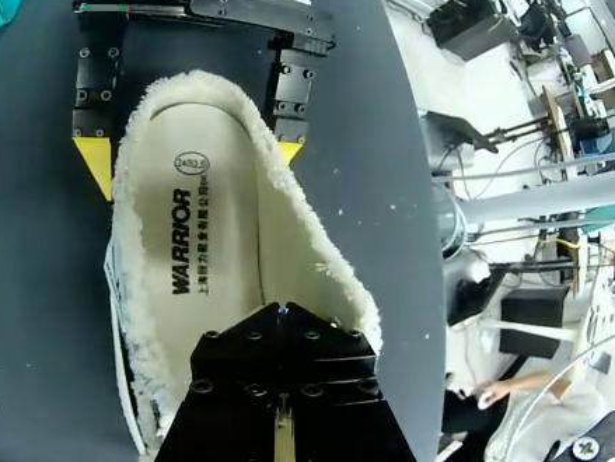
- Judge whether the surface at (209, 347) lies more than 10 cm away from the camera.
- no
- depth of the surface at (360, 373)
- Around 7.8 cm.
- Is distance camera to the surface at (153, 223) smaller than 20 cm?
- yes
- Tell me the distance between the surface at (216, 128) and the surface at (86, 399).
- 17.5 cm or so.
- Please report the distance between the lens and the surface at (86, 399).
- Maybe 11.5 cm.
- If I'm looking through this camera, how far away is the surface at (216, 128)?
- 13.6 cm from the camera.
